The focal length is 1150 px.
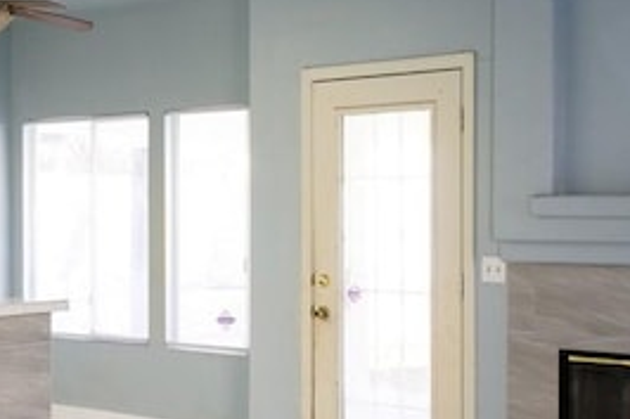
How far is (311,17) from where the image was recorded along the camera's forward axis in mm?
5678

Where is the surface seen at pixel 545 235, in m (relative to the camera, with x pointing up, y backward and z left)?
(-0.11, -4.90, -0.96)

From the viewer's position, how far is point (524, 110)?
497 cm

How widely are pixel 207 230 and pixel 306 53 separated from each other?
1794mm

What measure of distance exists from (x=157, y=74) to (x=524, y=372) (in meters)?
3.30

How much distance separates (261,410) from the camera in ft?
19.1

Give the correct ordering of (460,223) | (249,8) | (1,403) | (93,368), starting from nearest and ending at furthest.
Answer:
(1,403), (460,223), (249,8), (93,368)

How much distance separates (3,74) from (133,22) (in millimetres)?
1186

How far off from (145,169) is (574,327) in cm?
338

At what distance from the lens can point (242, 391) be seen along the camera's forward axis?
22.4 feet

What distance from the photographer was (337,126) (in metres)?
5.60

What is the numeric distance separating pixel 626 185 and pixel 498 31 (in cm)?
86

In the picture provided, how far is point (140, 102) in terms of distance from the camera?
729cm

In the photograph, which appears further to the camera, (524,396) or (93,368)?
(93,368)

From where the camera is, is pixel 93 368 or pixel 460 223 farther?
pixel 93 368

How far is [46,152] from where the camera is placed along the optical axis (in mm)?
7863

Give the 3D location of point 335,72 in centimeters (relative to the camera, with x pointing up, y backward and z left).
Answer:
(66, -558, -9)

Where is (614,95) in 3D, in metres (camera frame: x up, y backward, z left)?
(0.47, -4.85, -1.22)

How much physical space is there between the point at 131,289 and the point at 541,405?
10.8 feet

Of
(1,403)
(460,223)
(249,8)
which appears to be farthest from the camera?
(249,8)

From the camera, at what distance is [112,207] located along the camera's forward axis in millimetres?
7508

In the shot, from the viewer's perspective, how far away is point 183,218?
7.20 m

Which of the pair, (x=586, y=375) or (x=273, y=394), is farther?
(x=273, y=394)
